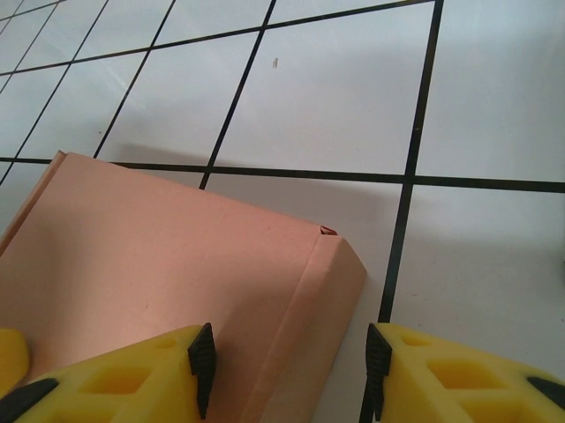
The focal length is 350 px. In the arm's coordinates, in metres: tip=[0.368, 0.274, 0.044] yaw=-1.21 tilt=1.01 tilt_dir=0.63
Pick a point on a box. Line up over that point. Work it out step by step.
Box: at (118, 256)
Going straight down, the gripper lands at: (290, 343)
Gap right in the image ≈ -0.062 m
Gap up in the image ≈ 0.033 m
Image right, in the arm's axes = (cos(yaw), sin(yaw)) = (cos(-1.21), sin(-1.21)) = (0.353, -0.936)
Image up, in the arm's axes = (-sin(yaw), cos(yaw)) = (0.936, 0.353)
Move = gap right · image right + gap up · image up = -0.062 · (0.353, -0.936) + 0.033 · (0.936, 0.353) = (0.009, 0.070) m
Goal = tip + move = (0.368, 0.274) + (0.009, 0.070) = (0.377, 0.344) m
Distance to move = √(0.009² + 0.070²) = 0.071 m
Lined up to begin with (within 0.02 m)? 0.071 ≥ 0.02, so no
